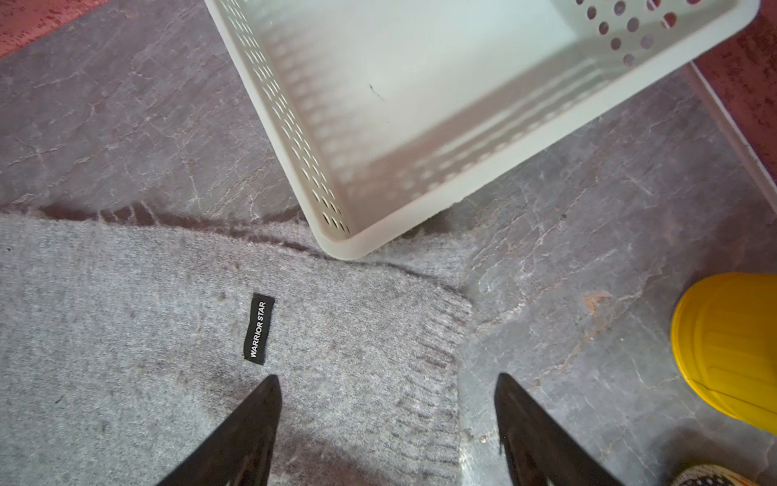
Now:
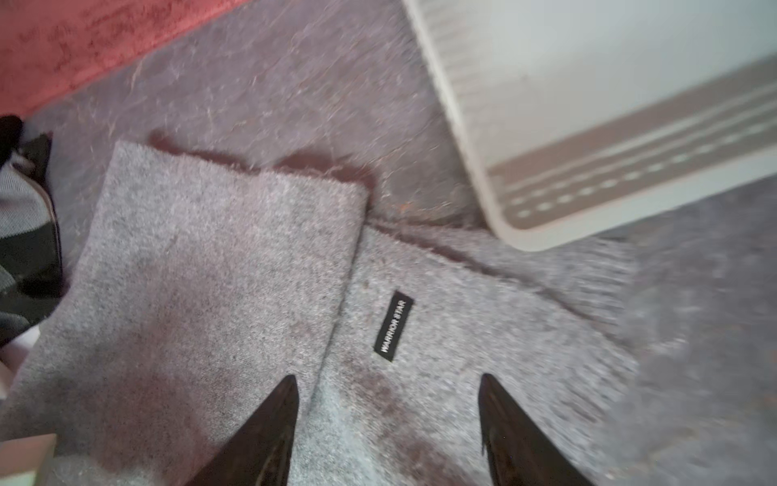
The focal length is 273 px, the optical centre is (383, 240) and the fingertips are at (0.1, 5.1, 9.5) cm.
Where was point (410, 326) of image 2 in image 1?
[275, 325]
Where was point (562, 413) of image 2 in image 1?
[418, 367]
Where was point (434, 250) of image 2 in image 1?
[283, 244]
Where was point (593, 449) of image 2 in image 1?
[448, 391]
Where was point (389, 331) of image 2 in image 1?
[255, 335]
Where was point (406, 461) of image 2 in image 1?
[280, 459]
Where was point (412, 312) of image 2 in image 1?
[275, 310]
